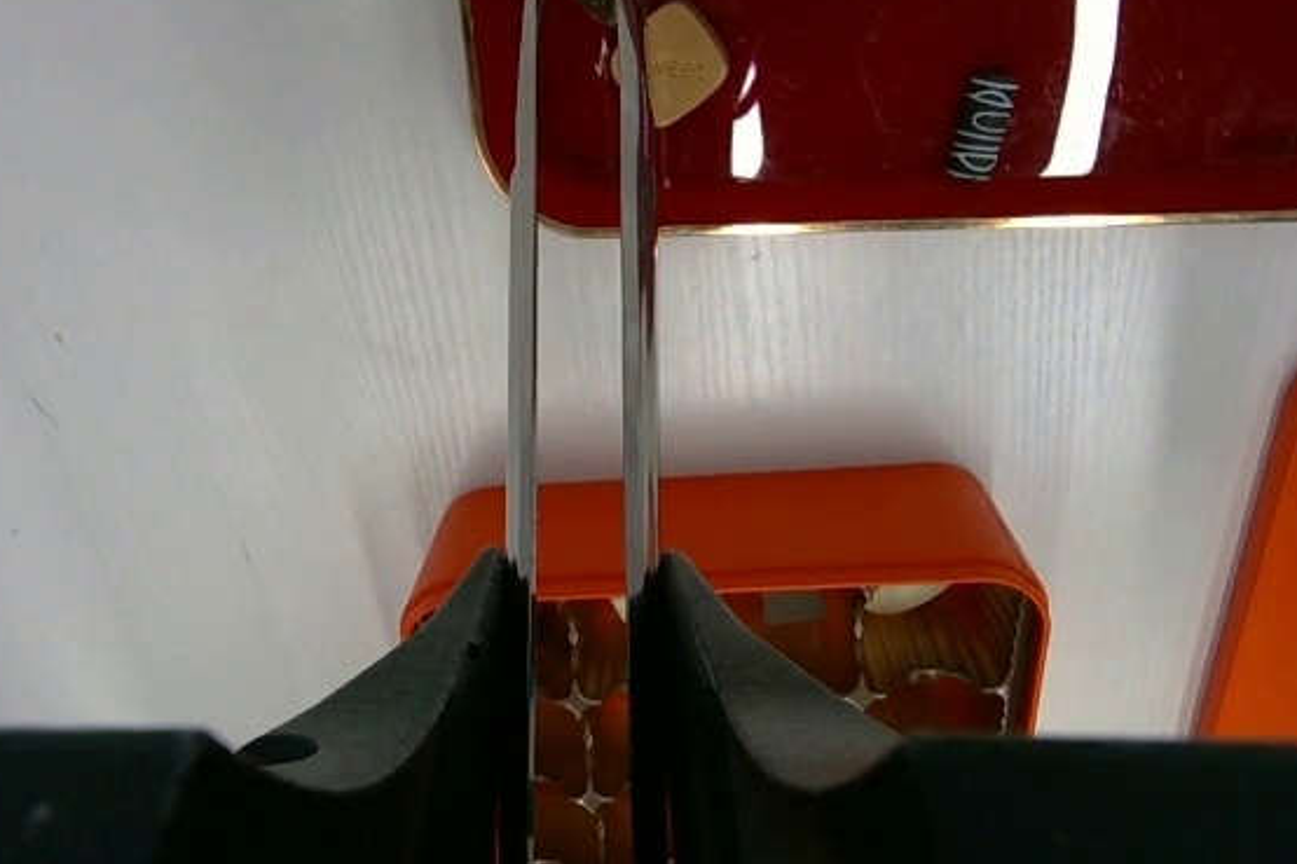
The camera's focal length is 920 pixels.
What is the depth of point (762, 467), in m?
0.294
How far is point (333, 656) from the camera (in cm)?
34.7
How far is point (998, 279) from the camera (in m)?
0.260
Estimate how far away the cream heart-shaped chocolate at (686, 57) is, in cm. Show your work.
Physical size ≈ 2.6 cm
Opposite edges: (681, 0), (692, 111)
Size in the image = √((692 - 681)² + (111 - 0)²) = 112 px
Depth = focal length · physical size / size in the image = 920 · 2.6 / 112 = 21.4 cm
